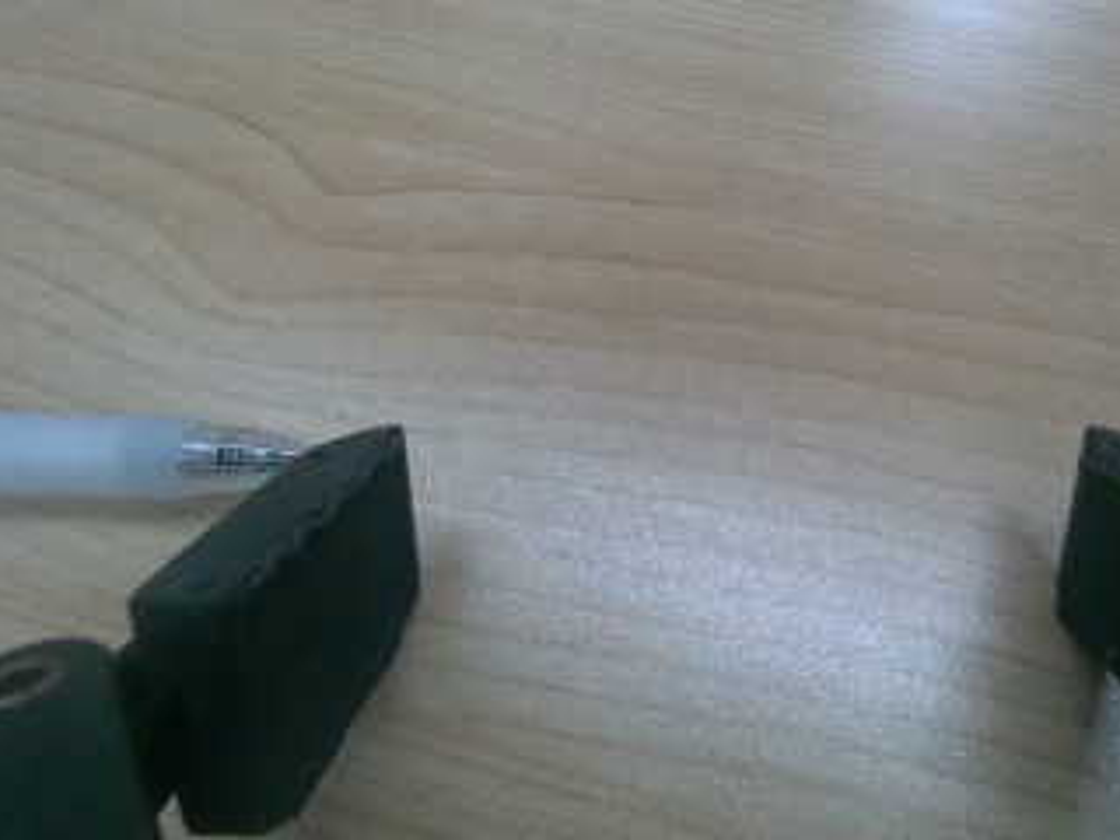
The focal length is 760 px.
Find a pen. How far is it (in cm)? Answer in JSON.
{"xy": [96, 456], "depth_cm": 10.0}
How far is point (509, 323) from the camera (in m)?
0.121
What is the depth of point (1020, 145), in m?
0.139
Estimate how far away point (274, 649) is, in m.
0.062
